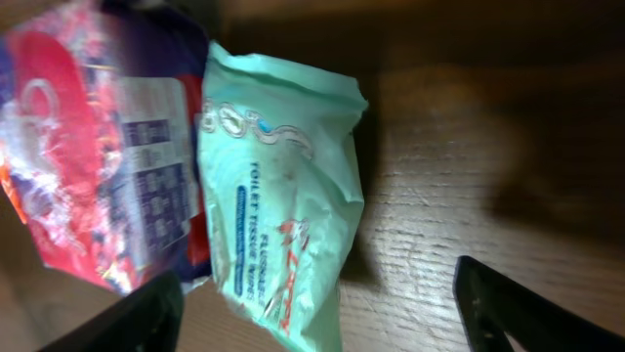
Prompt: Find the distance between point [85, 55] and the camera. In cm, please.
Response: 11.3 cm

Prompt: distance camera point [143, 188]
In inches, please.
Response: 4.9 in

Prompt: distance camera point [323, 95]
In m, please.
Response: 0.107 m

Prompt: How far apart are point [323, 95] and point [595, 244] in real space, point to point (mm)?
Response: 96 mm

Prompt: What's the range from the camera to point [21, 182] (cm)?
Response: 15.1 cm

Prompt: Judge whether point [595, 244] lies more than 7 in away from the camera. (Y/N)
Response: N

